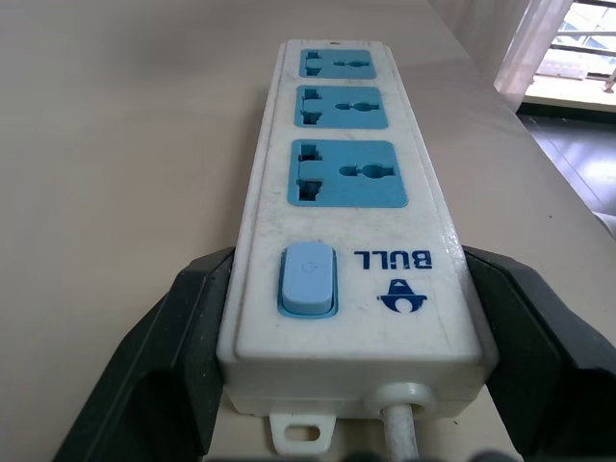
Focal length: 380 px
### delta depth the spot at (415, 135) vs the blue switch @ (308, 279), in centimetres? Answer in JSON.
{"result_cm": 4.8}

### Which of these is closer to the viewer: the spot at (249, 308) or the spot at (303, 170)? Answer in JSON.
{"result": "spot at (249, 308)"}

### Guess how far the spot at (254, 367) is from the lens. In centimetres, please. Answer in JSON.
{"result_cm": 7.3}

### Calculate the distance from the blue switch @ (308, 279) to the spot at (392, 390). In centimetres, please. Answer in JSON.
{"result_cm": 2.8}

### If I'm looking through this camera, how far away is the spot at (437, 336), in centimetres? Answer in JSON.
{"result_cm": 7.5}

